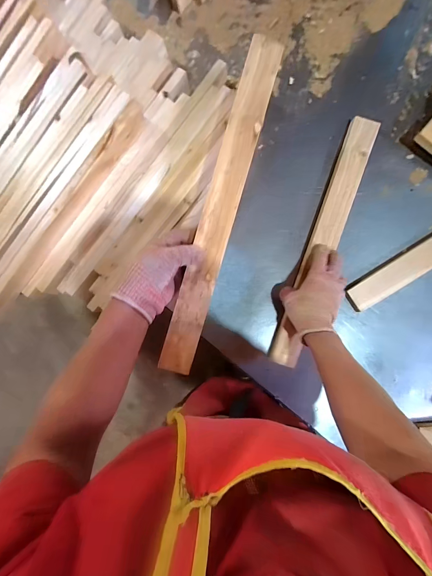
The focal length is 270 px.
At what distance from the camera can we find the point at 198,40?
2.091 feet

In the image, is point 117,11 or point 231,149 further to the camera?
point 117,11

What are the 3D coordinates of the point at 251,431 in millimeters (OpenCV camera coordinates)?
(30, 130, 223)

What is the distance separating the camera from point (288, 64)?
0.629m

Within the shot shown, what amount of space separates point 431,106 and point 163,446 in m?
0.766

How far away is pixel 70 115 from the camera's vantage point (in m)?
0.522

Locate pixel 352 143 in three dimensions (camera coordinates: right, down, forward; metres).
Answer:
(0.256, -0.263, 0.574)

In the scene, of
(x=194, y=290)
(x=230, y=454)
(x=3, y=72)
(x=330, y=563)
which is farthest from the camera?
(x=3, y=72)

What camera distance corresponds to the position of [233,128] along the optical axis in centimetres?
43.6

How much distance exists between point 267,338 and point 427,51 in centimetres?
63.9

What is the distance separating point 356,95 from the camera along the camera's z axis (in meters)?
0.607

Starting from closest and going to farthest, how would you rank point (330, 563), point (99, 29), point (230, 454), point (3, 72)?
point (330, 563), point (230, 454), point (3, 72), point (99, 29)

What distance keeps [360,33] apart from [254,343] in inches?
25.59

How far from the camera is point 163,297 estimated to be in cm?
38.0

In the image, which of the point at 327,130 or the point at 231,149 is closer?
the point at 231,149

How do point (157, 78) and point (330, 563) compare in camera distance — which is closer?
point (330, 563)

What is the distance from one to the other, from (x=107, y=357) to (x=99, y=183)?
1.252ft

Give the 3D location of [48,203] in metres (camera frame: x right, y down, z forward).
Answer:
(-0.316, -0.148, 0.507)

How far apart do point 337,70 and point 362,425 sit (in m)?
0.671

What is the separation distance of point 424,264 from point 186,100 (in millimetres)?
559

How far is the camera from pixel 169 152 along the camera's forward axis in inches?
22.08

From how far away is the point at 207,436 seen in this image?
0.711 ft

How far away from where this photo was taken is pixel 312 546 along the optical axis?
161 mm
